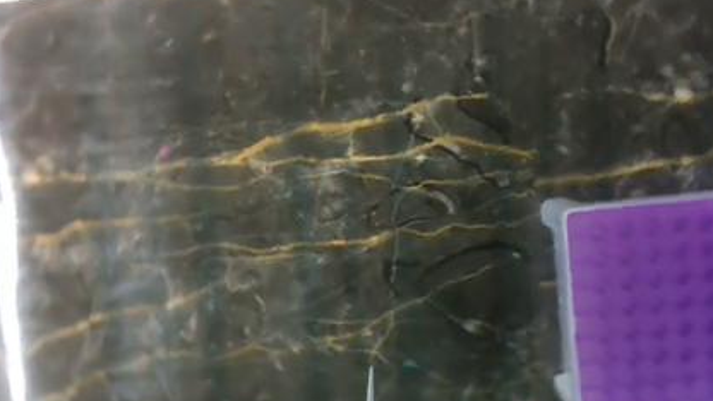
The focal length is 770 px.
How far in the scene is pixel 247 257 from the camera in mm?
312

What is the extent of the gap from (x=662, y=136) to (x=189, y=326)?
0.665 feet

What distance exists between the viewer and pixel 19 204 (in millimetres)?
314

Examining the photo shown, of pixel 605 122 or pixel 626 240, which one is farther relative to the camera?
pixel 605 122

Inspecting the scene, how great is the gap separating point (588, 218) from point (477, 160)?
2.29 inches

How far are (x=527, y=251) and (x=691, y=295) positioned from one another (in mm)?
66

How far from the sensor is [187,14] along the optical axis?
30.4cm

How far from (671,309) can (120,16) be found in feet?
0.756

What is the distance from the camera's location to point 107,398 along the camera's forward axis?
32.0 cm

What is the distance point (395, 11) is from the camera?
0.301 meters

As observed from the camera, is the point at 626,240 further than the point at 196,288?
No

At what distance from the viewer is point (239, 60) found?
30.5 centimetres

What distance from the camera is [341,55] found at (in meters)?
0.303

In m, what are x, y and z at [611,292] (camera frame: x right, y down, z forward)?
(0.087, 0.031, 0.262)

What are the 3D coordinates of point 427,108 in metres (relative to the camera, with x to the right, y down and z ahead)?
(0.028, -0.036, 0.303)

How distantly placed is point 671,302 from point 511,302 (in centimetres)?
6.6

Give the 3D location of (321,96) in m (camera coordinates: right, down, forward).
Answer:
(-0.014, -0.041, 0.305)

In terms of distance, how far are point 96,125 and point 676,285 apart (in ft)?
0.735

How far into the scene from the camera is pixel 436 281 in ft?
1.015

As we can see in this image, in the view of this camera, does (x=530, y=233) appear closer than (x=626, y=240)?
No

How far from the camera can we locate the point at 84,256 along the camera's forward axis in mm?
314
